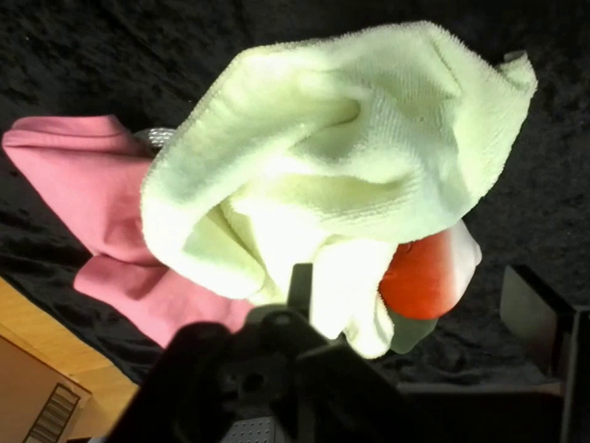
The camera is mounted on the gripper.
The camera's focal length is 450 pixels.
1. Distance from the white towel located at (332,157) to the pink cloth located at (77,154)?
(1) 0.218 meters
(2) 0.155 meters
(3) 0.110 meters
(2) 0.155 meters
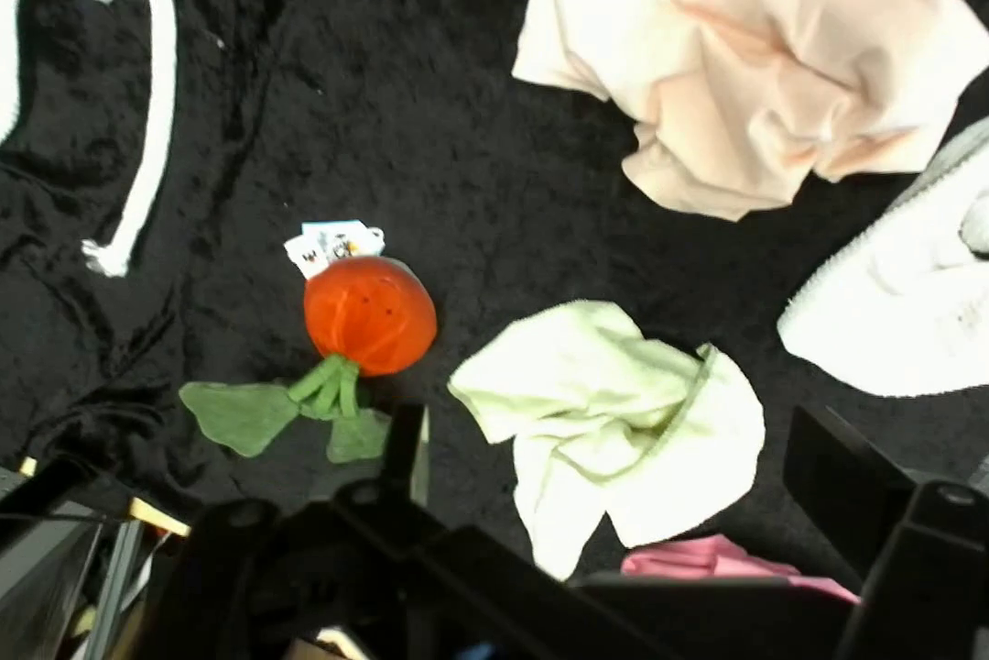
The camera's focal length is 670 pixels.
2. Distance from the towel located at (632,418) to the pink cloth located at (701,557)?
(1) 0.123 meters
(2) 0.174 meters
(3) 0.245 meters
(1) 0.123 meters
